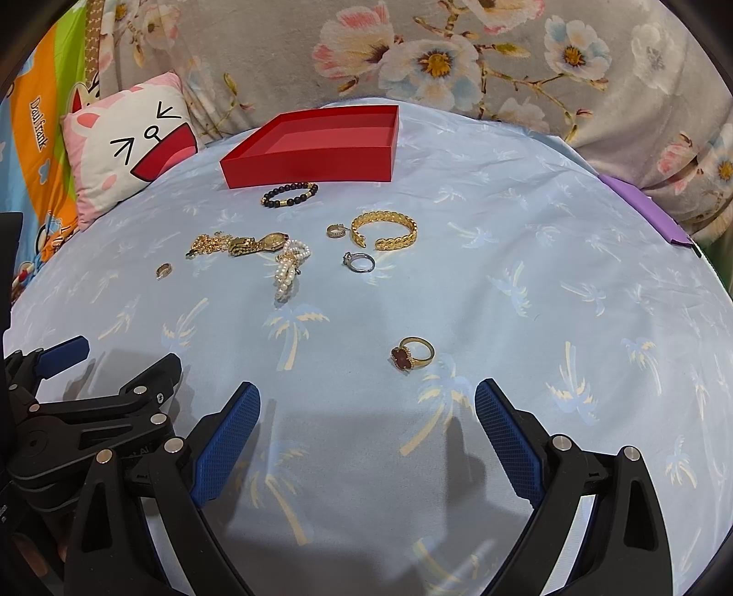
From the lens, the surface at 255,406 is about 10.8 cm away.
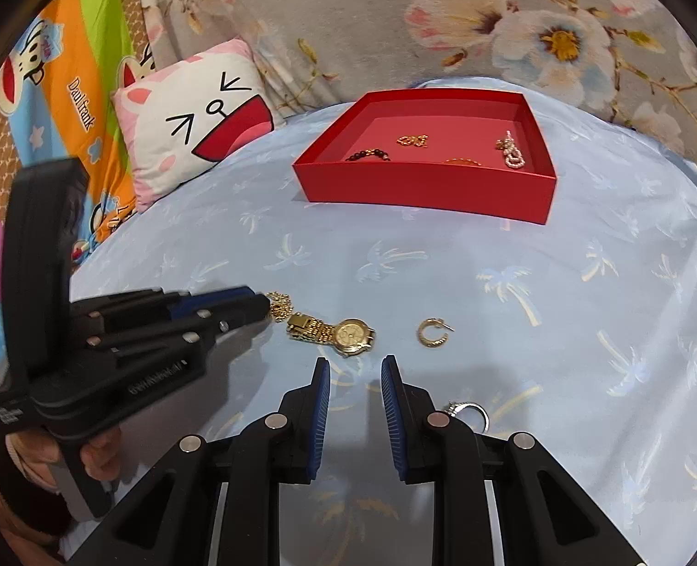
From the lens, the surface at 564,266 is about 16.7 cm away.
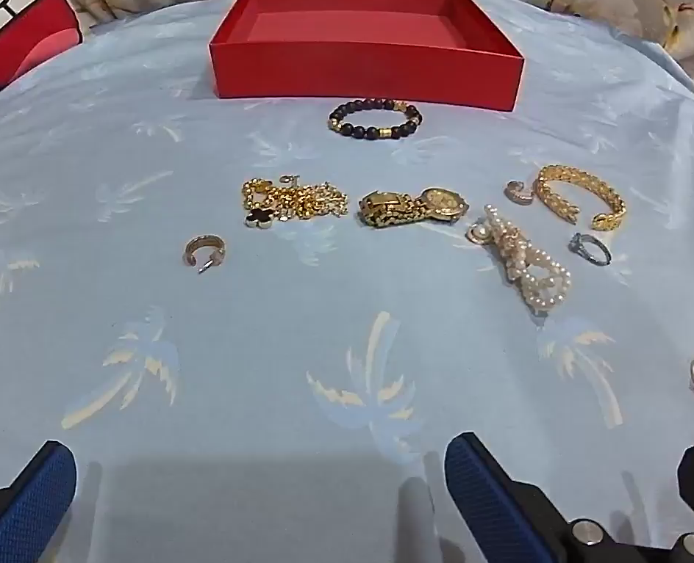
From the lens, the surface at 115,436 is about 12.8 cm away.
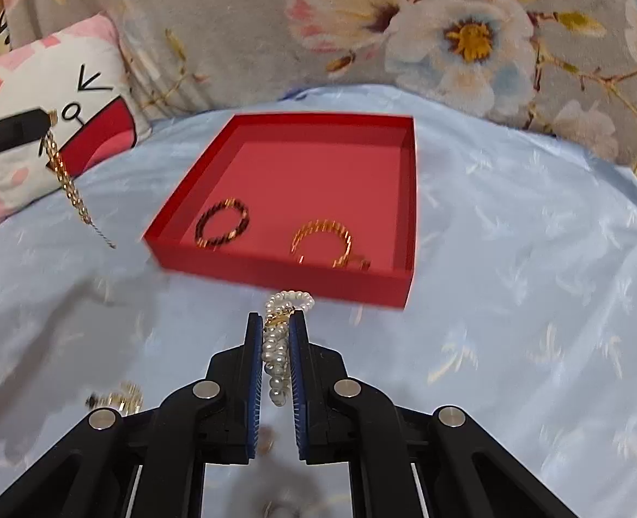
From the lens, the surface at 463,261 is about 30.8 cm away.
